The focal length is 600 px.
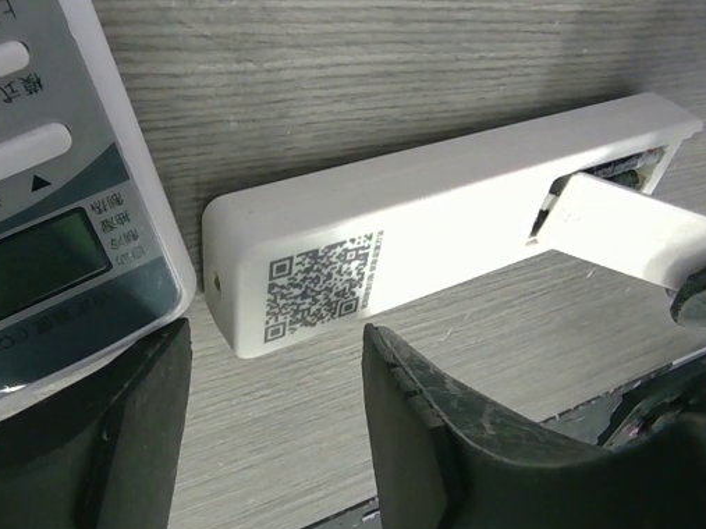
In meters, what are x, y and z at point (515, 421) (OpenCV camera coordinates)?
(0.023, 0.022, 0.088)

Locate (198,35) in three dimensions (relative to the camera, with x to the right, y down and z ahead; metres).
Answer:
(-0.028, -0.041, 0.104)

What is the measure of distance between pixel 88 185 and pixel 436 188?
0.252 ft

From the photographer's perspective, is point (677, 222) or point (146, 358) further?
point (677, 222)

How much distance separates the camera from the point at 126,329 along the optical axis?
115 millimetres

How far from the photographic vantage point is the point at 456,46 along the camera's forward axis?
0.141 m

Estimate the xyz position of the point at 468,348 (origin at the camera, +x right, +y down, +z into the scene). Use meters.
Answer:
(0.046, 0.034, 0.250)

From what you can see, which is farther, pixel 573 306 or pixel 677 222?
pixel 573 306

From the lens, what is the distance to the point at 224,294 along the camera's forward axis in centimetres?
12.5

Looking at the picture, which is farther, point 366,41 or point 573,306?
point 573,306

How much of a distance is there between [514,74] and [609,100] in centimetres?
4.8

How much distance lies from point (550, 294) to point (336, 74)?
6.54 inches

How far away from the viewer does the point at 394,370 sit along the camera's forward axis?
0.354ft

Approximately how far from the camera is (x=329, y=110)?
13.2 centimetres

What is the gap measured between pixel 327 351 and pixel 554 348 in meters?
0.153

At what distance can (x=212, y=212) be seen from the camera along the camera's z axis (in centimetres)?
12.3

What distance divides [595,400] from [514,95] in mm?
296

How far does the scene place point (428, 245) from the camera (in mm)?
146

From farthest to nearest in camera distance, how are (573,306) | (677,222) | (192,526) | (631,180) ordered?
(573,306) > (192,526) > (631,180) > (677,222)

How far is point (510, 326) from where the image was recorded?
25.9 centimetres

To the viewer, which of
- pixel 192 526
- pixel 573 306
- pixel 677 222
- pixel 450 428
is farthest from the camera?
pixel 573 306

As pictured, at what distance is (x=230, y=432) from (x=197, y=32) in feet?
0.434

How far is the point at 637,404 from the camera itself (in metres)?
0.436
